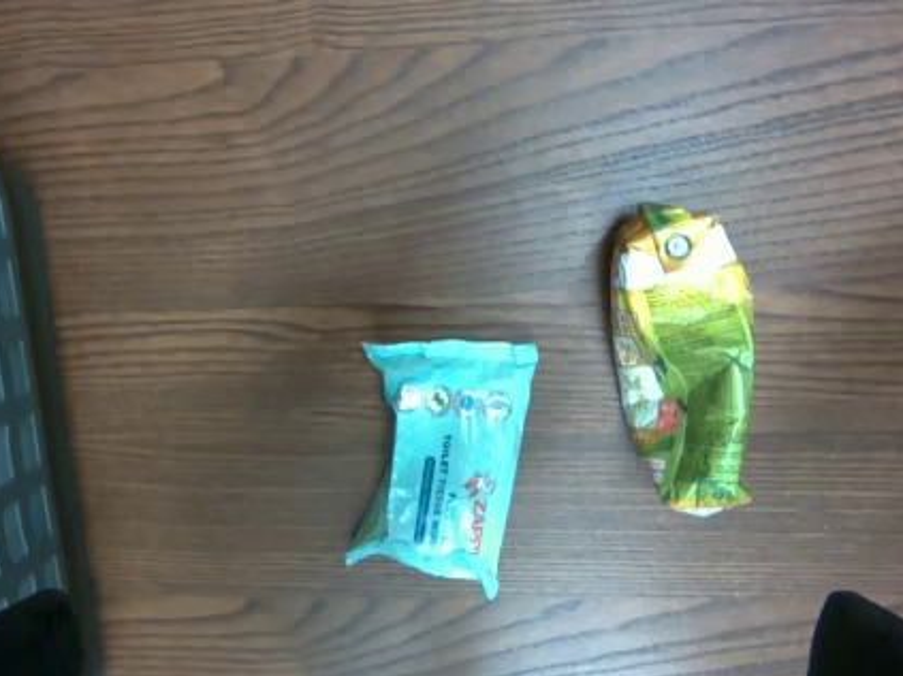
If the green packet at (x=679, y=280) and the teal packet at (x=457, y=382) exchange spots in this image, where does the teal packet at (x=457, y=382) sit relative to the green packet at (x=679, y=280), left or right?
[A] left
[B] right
[B] right
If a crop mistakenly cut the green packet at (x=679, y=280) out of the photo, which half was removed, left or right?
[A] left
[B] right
[B] right
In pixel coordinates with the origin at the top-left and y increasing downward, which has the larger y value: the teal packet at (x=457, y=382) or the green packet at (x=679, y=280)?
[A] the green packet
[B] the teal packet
[B] the teal packet
